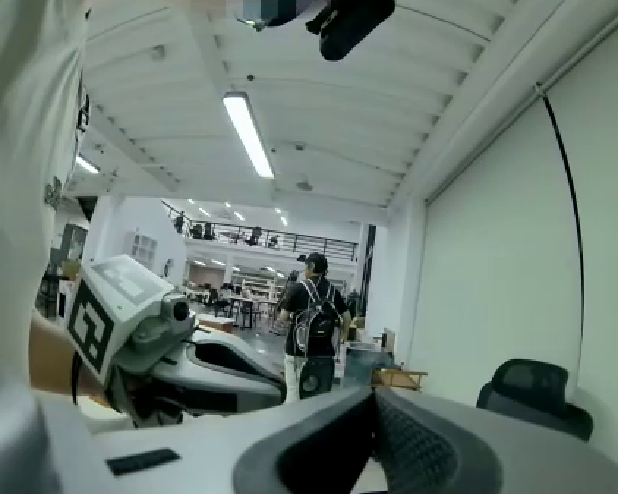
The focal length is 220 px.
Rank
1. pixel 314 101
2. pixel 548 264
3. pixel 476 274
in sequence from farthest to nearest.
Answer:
pixel 314 101
pixel 476 274
pixel 548 264

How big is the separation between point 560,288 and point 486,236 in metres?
0.697

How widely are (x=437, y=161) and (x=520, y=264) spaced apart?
4.417ft

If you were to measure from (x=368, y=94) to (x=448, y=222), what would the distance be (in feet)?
4.438

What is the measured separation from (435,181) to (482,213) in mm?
902

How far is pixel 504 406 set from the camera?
1.682 ft

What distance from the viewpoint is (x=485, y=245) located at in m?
1.180

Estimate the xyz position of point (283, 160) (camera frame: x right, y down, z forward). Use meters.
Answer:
(-0.363, -1.135, 2.977)

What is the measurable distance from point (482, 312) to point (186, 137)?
3.755 m

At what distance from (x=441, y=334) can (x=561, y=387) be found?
4.150 ft

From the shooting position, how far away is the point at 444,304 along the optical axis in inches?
62.58

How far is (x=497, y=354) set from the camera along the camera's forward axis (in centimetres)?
83.7

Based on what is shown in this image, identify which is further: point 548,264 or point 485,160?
point 485,160

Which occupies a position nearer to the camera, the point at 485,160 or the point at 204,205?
the point at 485,160

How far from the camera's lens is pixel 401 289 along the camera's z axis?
229.5cm

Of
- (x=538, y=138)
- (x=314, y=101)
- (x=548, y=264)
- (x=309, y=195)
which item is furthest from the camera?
(x=309, y=195)

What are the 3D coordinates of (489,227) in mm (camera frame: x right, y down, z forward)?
(1174, -170, 1161)

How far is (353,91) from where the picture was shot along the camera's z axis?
173.1cm

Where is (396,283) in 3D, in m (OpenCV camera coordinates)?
(1.058, 0.441, 2.549)

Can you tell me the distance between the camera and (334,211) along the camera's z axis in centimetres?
375.8

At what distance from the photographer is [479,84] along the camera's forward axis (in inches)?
42.86

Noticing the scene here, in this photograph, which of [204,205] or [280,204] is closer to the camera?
[280,204]

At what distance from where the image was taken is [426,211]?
7.952 feet
